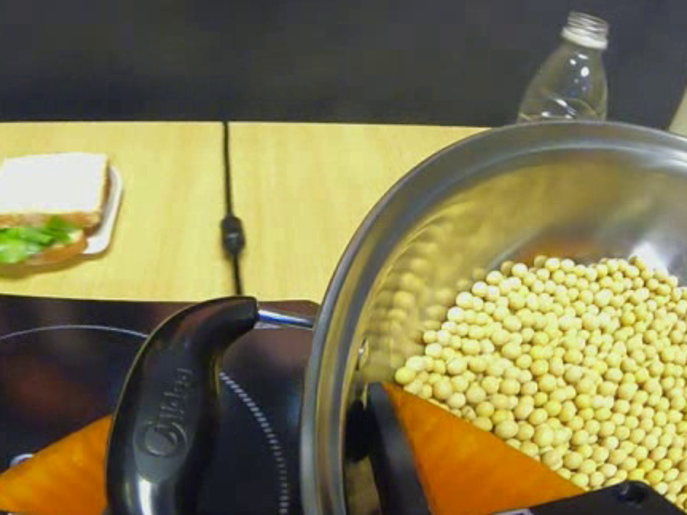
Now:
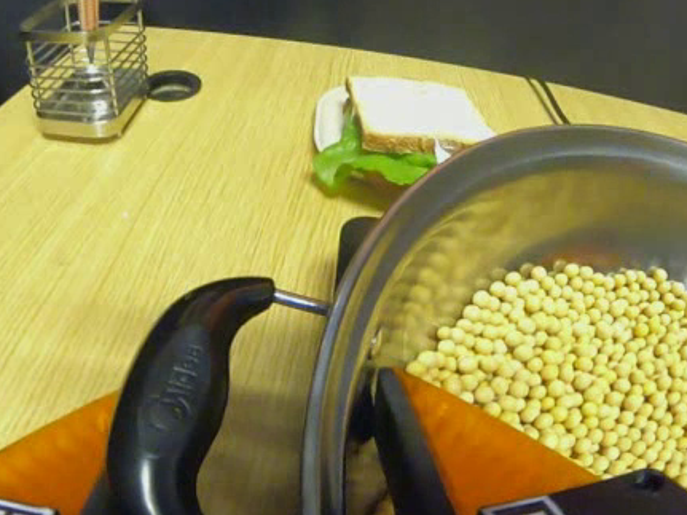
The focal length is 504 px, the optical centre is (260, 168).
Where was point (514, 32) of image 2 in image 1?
[227, 75]
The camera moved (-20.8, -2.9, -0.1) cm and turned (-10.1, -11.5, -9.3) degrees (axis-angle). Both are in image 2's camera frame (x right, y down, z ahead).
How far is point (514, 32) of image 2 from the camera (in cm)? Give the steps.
In image 1: (227, 75)
Lens distortion: too large to triangulate
Depth ≈ 54.5 cm
